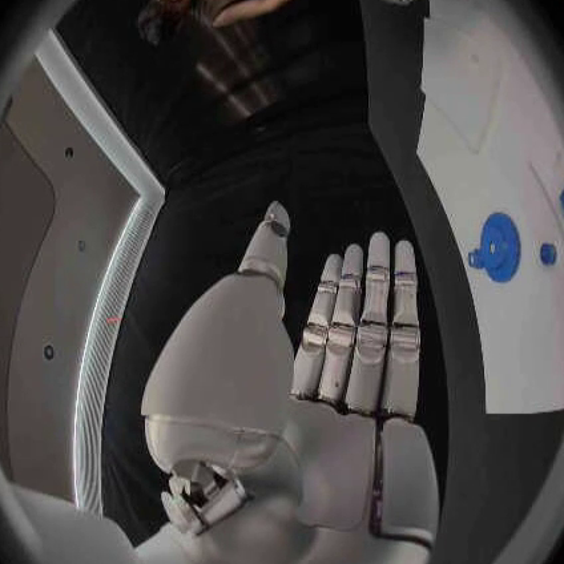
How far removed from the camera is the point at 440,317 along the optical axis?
0.245 meters

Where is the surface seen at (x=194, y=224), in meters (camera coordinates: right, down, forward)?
(-0.587, -0.319, 1.118)

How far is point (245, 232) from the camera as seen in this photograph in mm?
905

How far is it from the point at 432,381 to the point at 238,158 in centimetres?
145.8

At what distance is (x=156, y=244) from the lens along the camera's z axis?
1.274m

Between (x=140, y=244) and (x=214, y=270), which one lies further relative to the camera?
(x=140, y=244)

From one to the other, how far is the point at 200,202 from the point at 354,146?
3.447 feet

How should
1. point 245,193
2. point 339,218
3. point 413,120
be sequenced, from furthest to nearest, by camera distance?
point 245,193
point 339,218
point 413,120

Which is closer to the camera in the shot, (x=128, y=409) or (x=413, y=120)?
(x=413, y=120)

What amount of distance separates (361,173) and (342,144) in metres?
0.233

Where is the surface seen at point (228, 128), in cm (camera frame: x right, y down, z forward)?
(-37.3, -87.0, 107.4)

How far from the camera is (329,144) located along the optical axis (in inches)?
36.15

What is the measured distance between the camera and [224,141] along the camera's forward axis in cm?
115.1

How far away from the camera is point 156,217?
1.459 meters

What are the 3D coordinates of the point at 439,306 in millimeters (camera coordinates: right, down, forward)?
(277, 30, 244)

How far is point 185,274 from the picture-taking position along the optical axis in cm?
98.0

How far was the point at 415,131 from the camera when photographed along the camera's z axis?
25.0 centimetres

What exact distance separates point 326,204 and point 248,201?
0.449 meters

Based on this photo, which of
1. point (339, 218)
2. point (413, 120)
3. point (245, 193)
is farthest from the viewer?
point (245, 193)

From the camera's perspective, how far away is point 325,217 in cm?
76.1

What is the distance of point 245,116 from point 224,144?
0.261 m

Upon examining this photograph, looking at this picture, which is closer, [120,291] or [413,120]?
[413,120]

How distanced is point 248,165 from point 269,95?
395 mm
